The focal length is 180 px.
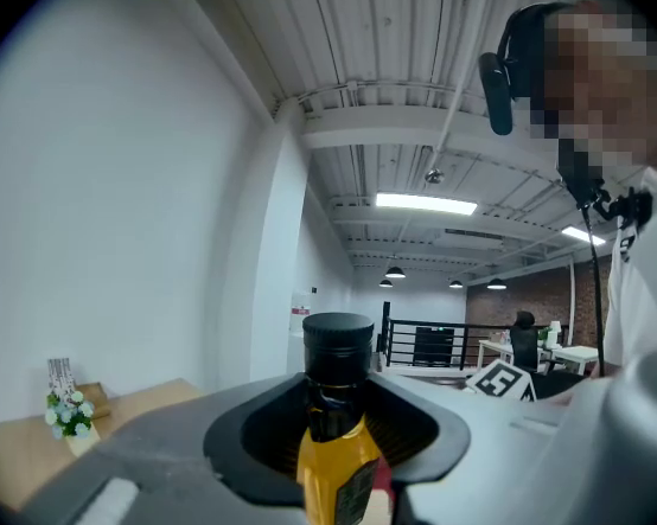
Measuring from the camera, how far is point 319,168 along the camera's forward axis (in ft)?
7.504

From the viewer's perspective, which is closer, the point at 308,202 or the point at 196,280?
the point at 196,280

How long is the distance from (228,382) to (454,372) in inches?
131.51

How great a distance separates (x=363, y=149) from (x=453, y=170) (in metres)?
1.125

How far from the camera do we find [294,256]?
1.437 m

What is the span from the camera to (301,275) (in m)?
2.168

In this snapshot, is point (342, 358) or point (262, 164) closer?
point (342, 358)

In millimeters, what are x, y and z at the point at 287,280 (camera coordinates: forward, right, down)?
(1335, -311, 133)

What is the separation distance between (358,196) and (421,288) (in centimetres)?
278.7

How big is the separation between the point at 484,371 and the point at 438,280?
4602mm

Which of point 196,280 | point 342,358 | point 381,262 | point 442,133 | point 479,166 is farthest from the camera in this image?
point 381,262

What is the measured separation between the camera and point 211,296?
0.909m

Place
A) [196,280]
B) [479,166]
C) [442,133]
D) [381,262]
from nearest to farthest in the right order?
[196,280], [442,133], [479,166], [381,262]

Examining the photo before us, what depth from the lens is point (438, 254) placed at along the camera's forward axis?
3653mm

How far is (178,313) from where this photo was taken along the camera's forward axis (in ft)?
2.271

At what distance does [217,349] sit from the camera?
914 mm

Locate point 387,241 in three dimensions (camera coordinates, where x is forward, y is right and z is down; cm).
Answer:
(397.5, 132.9, -49.8)

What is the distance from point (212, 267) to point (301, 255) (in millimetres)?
1295

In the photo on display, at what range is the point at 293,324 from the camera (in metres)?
1.665

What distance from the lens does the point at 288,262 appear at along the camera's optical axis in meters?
1.343

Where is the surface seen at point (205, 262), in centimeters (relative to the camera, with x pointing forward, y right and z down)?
(87.3, -67.0, -1.2)

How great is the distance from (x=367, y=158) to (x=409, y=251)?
2.450 metres

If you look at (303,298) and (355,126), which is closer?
(355,126)
